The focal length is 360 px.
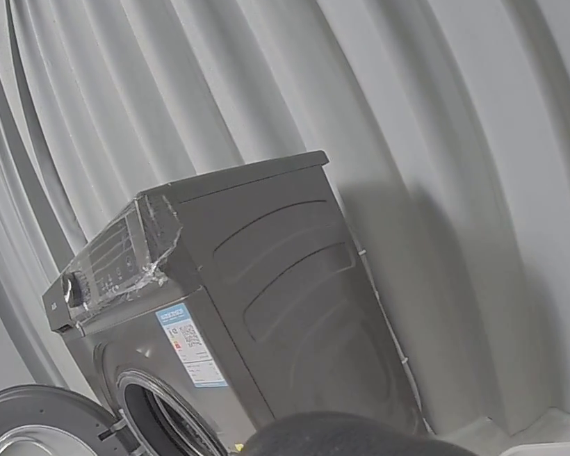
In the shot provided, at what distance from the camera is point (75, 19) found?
128.9 centimetres

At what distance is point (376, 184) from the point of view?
836mm

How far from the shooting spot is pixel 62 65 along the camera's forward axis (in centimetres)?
139.2

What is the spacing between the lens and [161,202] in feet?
1.32

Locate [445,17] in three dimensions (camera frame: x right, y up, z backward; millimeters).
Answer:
(324, 459, -683)

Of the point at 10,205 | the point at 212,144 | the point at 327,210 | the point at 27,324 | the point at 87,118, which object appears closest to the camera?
the point at 327,210

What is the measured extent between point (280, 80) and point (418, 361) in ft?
2.60

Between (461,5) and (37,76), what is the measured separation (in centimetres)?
175.1

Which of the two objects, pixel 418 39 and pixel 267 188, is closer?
pixel 267 188

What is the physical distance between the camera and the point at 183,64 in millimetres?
1076

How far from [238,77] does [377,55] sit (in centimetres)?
37.9

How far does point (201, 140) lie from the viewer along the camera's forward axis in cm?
107.4

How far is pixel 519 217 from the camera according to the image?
708 mm

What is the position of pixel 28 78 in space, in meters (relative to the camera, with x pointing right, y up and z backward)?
(-1.231, 0.759, -1.529)

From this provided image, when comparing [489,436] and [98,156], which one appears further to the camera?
[98,156]

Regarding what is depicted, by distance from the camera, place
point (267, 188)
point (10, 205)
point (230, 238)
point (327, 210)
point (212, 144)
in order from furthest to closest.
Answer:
point (10, 205) → point (212, 144) → point (327, 210) → point (267, 188) → point (230, 238)

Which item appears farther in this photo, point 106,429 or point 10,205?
point 10,205

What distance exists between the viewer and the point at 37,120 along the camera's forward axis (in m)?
1.59

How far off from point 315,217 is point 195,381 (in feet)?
1.08

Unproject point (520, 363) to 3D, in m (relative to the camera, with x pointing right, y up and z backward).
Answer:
(0.567, -0.308, -0.716)

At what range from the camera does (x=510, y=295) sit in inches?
28.19

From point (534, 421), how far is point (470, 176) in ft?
2.20

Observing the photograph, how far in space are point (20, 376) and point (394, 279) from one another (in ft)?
14.30
